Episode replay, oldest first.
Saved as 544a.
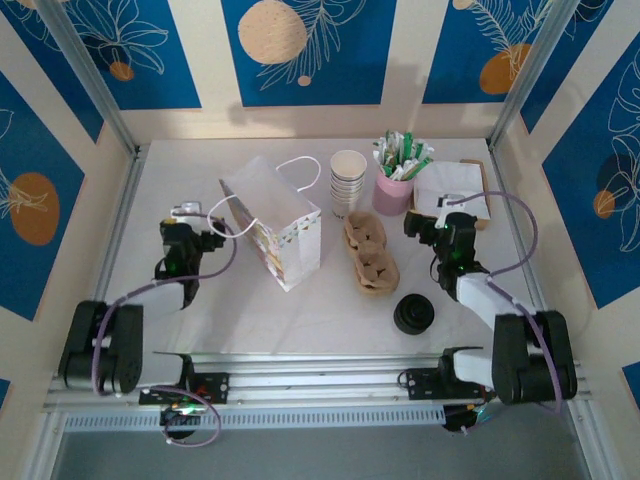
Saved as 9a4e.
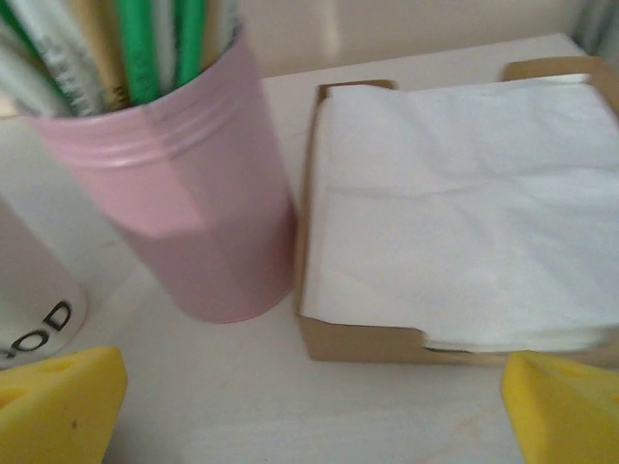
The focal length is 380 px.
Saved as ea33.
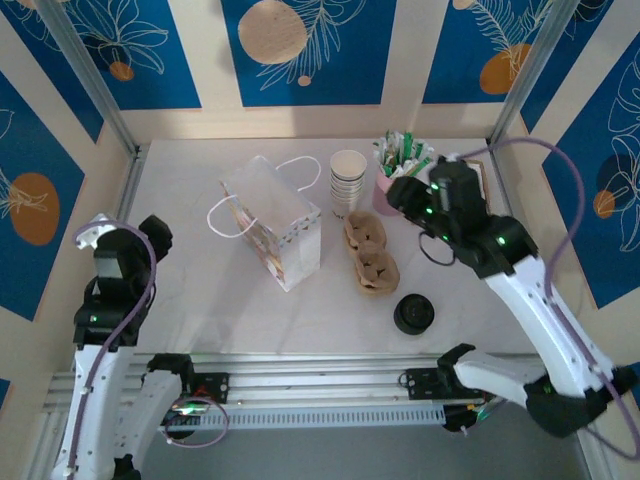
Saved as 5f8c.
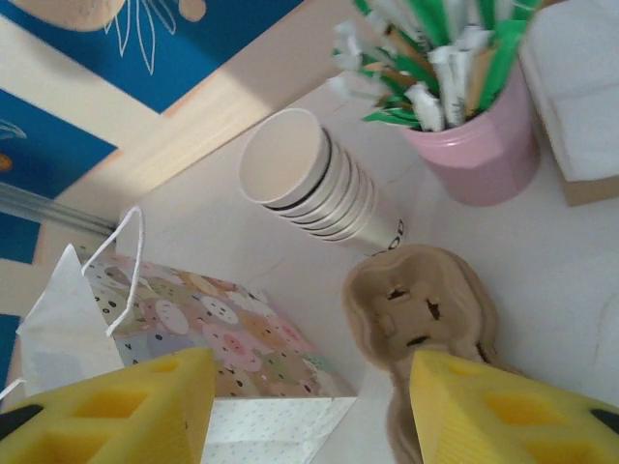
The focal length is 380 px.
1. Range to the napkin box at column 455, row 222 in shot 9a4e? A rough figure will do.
22 centimetres
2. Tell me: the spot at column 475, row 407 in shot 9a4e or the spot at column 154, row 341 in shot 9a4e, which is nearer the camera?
the spot at column 475, row 407 in shot 9a4e
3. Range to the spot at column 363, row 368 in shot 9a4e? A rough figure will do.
21 centimetres
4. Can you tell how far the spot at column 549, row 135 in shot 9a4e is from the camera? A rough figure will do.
25 centimetres
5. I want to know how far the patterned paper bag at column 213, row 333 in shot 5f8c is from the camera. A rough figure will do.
34 centimetres
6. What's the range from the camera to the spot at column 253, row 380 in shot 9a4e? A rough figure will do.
22 centimetres
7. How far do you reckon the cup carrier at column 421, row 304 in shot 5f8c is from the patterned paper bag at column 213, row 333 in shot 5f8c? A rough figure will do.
19 centimetres
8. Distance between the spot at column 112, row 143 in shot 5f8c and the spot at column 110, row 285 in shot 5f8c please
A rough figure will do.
48 centimetres
